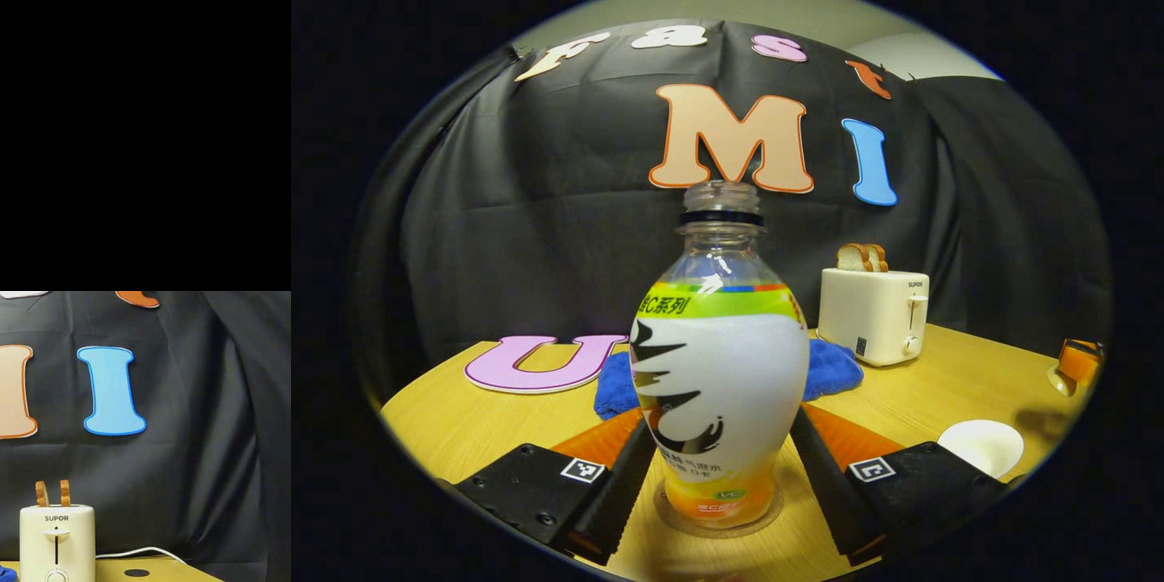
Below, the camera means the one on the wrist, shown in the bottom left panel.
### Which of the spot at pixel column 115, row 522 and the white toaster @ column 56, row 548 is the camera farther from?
spot at pixel column 115, row 522

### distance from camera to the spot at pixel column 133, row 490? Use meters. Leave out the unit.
0.662

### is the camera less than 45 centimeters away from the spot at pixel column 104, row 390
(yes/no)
No.

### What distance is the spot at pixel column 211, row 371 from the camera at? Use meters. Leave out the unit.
0.792

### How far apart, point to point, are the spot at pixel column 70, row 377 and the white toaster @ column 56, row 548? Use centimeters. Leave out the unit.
53.8

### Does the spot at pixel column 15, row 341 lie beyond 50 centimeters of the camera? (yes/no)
Yes.

